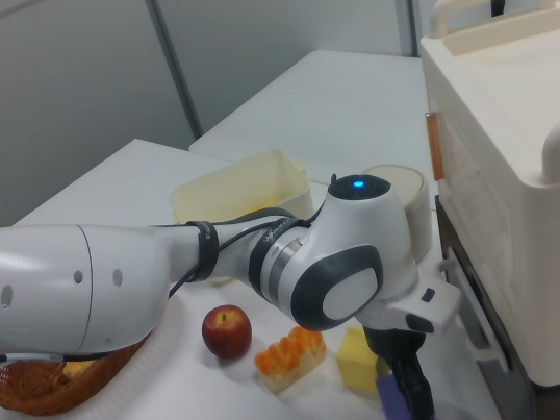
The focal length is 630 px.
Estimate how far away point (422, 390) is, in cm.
75.1
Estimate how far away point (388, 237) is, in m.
0.68
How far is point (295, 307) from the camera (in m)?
0.65
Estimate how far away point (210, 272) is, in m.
0.70
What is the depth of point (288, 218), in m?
0.74
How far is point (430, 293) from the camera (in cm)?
72.5
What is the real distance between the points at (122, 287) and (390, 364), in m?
0.41
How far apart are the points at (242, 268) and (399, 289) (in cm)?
18.0
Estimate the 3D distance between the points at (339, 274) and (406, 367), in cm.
20.9
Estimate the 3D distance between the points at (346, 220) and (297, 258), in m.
0.07
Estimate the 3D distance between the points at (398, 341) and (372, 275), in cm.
13.5
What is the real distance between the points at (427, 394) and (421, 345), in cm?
5.7
